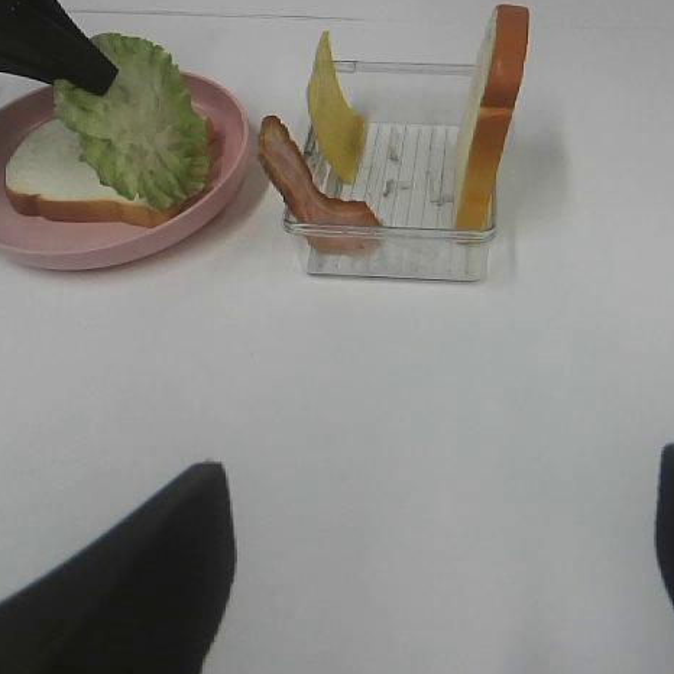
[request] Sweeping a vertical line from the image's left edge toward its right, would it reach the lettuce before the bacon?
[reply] yes
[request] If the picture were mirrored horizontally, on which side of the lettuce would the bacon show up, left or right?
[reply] left
